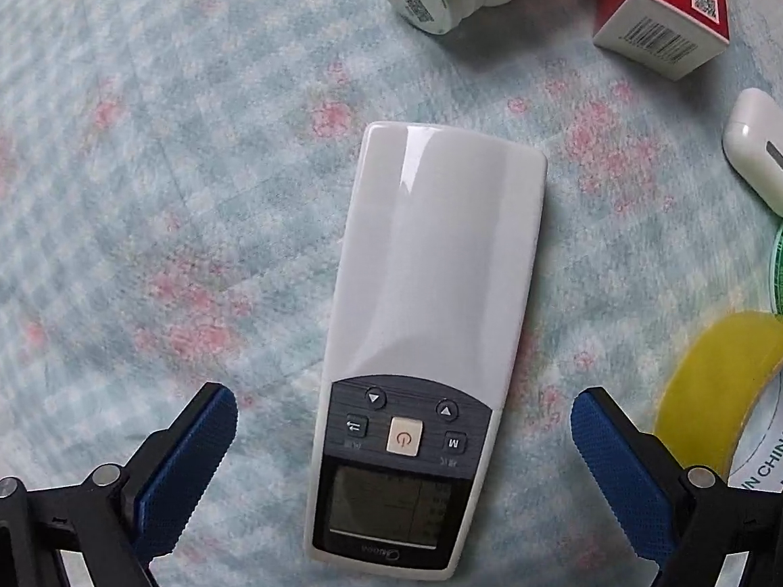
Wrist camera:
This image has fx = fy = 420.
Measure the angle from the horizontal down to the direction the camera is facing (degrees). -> 85
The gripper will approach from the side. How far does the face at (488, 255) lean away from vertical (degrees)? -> 87
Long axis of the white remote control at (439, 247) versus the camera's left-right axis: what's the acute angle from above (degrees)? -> 80
